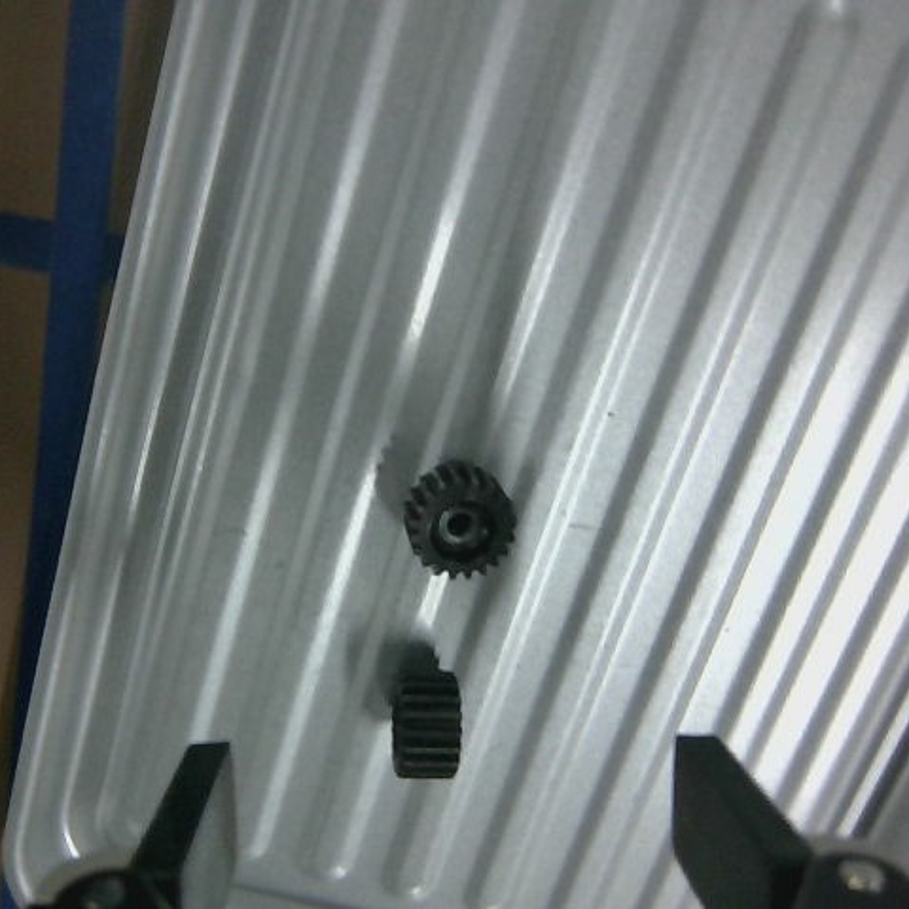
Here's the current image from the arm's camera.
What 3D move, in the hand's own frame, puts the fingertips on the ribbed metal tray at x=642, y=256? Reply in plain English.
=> In the gripper's own frame, the offset from the fingertips to the ribbed metal tray at x=642, y=256 is 37 mm right, 94 mm up and 18 mm forward.
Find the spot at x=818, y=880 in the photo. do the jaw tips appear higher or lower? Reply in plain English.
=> The jaw tips are higher in the photo.
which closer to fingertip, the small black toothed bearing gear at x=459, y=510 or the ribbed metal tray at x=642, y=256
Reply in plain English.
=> In the comparison of the small black toothed bearing gear at x=459, y=510 and the ribbed metal tray at x=642, y=256, the gripper's nearest is the small black toothed bearing gear.
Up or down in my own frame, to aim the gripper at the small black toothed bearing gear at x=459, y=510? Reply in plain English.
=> In the gripper frame, the vertical direction toward the small black toothed bearing gear at x=459, y=510 is up.
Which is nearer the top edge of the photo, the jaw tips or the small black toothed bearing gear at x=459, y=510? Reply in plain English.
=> The small black toothed bearing gear at x=459, y=510 is nearer the top of the photo than the jaw tips.
